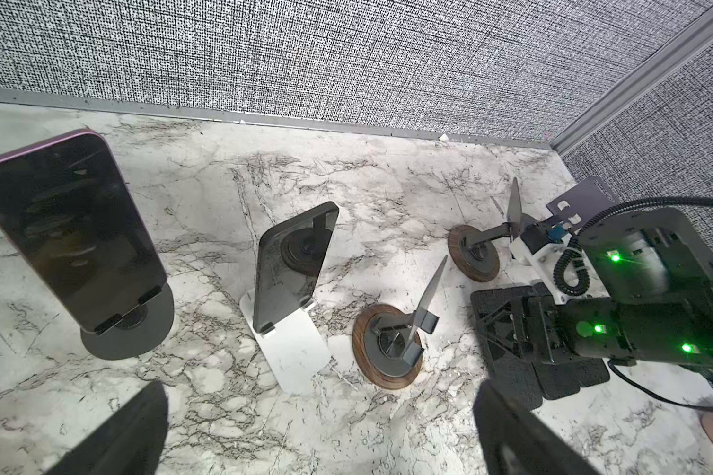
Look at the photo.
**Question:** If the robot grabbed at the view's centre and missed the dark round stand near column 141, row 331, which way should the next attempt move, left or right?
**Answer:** Left.

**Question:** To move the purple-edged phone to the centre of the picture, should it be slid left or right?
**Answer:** Right.

